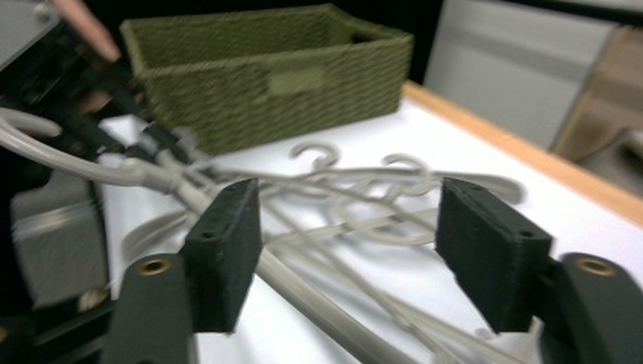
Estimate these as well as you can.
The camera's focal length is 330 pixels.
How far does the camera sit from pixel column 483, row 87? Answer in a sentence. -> Pixel column 483, row 87 lies at roughly 150.5 cm from the camera.
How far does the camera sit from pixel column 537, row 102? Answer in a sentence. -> Pixel column 537, row 102 lies at roughly 134.4 cm from the camera.
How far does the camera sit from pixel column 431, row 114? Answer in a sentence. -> Pixel column 431, row 114 lies at roughly 55.8 cm from the camera.
